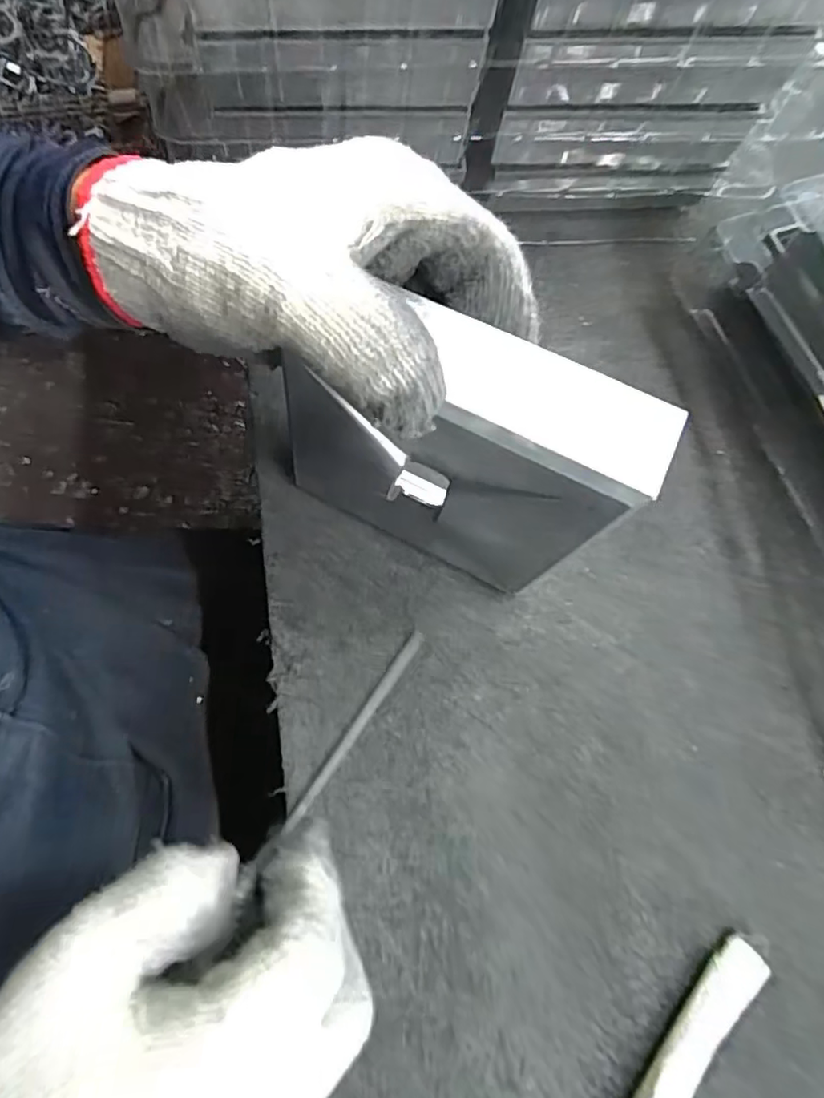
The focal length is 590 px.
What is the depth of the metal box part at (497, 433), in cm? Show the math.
Edge pixels: (285, 357), (636, 508)
Actual size: about 15.9 cm
Size in the image = sqrt((636 - 285)^2 + (508 - 357)^2) = 382 px
Depth = focal length * actual size / size in the image = 590 * 15.9 / 382 = 24.6 cm
